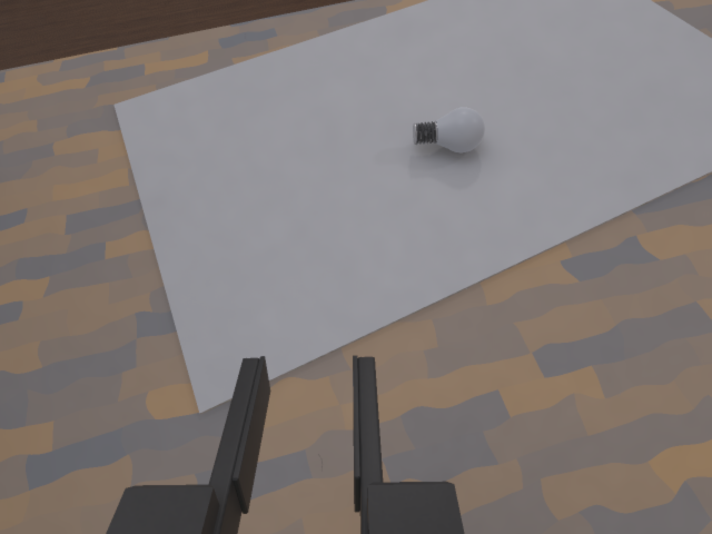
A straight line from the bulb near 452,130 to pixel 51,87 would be 0.388 m long.
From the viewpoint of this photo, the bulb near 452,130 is 0.322 m away.
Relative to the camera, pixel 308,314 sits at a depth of 0.281 m.
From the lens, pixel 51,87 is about 0.422 m away.
